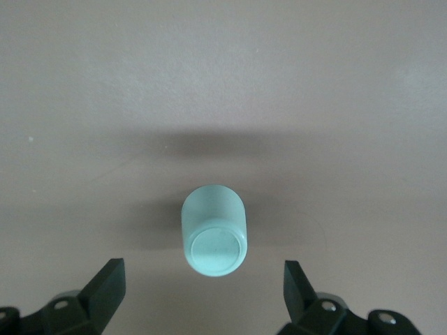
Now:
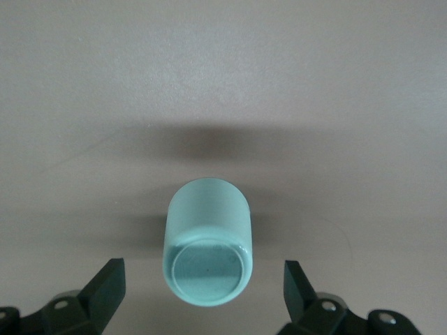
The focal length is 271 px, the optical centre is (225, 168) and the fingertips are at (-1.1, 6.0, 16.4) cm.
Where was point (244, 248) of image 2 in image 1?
[241, 234]
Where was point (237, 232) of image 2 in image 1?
[236, 224]
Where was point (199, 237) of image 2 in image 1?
[208, 227]
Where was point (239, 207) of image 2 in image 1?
[237, 206]
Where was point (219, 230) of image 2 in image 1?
[223, 222]
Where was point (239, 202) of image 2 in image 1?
[237, 203]
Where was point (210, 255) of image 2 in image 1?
[217, 239]
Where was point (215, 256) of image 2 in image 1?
[221, 239]
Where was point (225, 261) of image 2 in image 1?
[227, 243]
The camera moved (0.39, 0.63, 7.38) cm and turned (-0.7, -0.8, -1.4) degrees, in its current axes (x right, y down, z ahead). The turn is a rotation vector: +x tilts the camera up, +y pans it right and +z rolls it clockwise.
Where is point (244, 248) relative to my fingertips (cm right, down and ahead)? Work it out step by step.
Match in image 1: (241, 234)
Lens distortion: small
Corrected for the turn = (241, 234) rotated by (0.7, 0.8, 1.4) degrees = (243, 231)
Parallax in y = 231 − 248 = -17 px
Pixels from centre = 231 − 168 = 63 px
Depth = (focal length × move down − pixels from centre × move ahead) ÷ parallax = (271 × 0.63 − 63 × 7.38) ÷ (-17) = (170.73 − 464.94) ÷ (-17) = -294.21 ÷ (-17) = 17.3 cm
Right of the camera = (x − centre x) × depth ÷ focal length = (244 − 225) × 17.3 ÷ 271 = 1.2 cm
Down from the camera = (y − centre y) × depth ÷ focal length = (248 − 168) × 17.3 ÷ 271 = 5.1 cm
From the fingertips = (right, down, depth) − fingertips = (1.2, 5.1, 17.3) − (-1.1, 6.0, 16.4) = (2.3, -0.9, 0.9) cm
Between the fingers? maybe
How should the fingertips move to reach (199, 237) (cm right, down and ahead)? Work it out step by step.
Match in image 1: (208, 227)
Lens distortion: small
Corrected for the turn = (208, 227) rotated by (0.7, 0.8, 1.4) degrees = (210, 223)
Parallax in y = 223 − 237 = -14 px
Pixels from centre = 223 − 168 = 55 px
Depth = (focal length × move down − pixels from centre × move ahead) ÷ parallax = (271 × 0.63 − 55 × 7.38) ÷ (-14) = (170.73 − 405.9) ÷ (-14) = -235.17 ÷ (-14) = 16.8 cm
Right of the camera = (x − centre x) × depth ÷ focal length = (199 − 225) × 16.8 ÷ 271 = -1.6 cm
Down from the camera = (y − centre y) × depth ÷ focal length = (237 − 168) × 16.8 ÷ 271 = 4.3 cm
From the fingertips = (right, down, depth) − fingertips = (-1.6, 4.3, 16.8) − (-1.1, 6.0, 16.4) = (-0.5, -1.7, 0.4) cm
Between the fingers? maybe
